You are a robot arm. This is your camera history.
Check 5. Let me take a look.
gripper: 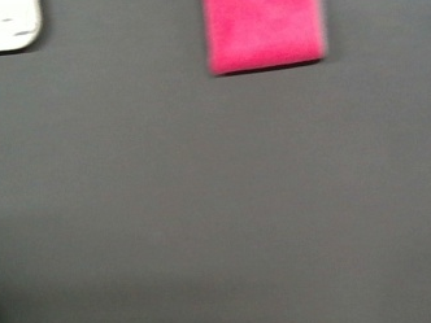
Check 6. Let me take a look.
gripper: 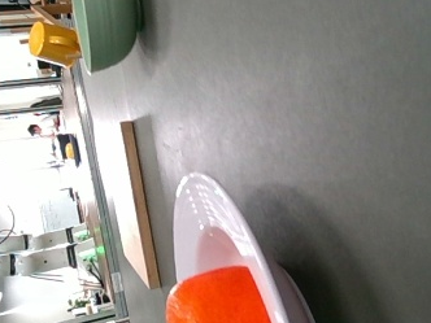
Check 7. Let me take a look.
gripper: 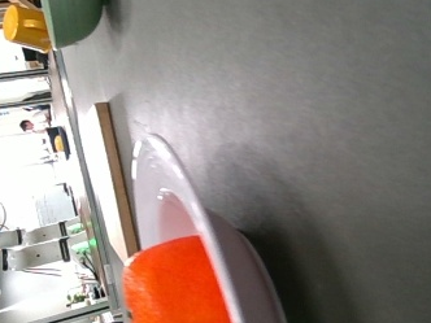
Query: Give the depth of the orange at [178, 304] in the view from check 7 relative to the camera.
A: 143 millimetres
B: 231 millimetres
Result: B
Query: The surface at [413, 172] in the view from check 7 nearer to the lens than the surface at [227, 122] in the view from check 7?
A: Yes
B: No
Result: A
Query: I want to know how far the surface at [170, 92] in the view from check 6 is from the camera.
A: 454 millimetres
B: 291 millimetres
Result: A
